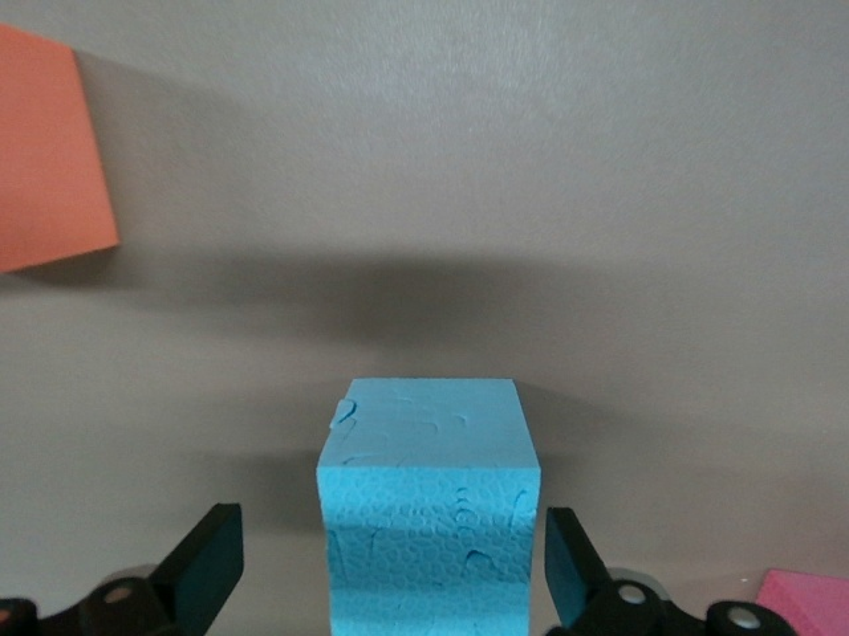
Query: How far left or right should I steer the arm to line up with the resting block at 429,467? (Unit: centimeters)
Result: Around 1.1 centimeters right.
